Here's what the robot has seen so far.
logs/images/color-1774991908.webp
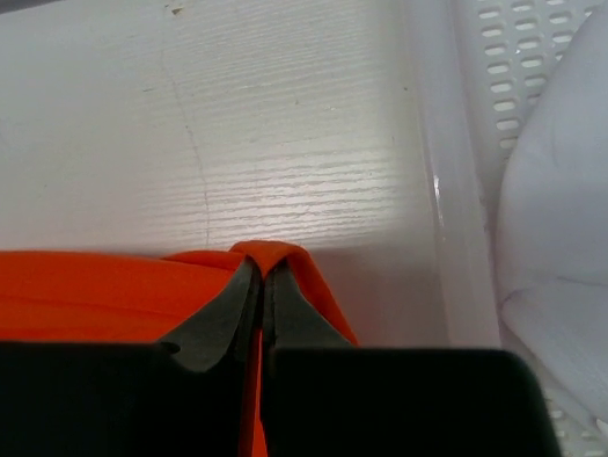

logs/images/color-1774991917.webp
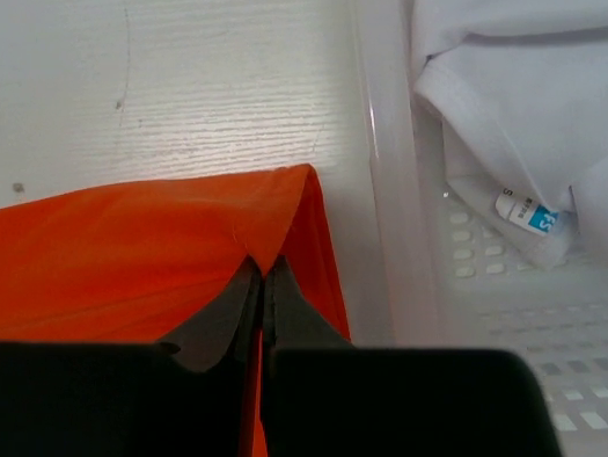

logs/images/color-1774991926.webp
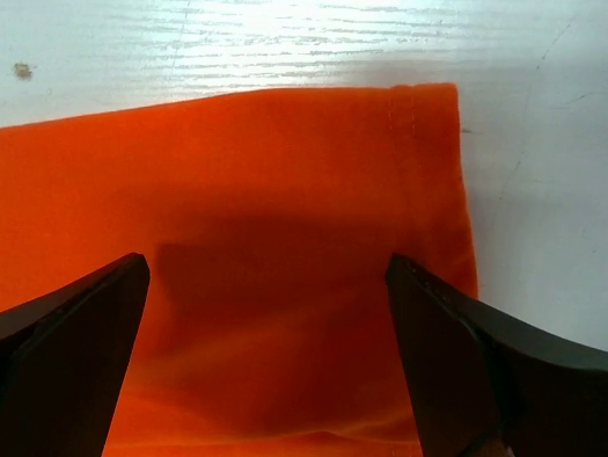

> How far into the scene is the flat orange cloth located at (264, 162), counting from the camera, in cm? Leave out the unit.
14.4
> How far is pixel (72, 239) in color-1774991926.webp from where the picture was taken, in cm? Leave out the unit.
15.9
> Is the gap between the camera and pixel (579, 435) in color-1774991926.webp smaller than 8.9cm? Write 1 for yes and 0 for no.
1
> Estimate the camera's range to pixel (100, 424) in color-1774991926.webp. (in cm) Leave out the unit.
11.2
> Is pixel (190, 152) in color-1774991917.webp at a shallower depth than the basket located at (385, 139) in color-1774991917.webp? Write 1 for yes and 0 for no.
0
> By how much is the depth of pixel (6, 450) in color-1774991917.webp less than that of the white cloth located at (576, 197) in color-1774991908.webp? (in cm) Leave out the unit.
13.3
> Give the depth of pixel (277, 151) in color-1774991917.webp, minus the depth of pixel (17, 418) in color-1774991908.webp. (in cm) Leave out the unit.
20.9
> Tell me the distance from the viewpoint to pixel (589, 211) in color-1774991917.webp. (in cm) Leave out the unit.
18.5
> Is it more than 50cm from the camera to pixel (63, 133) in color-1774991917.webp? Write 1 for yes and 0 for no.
0
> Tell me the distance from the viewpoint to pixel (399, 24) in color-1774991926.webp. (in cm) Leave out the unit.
13.2
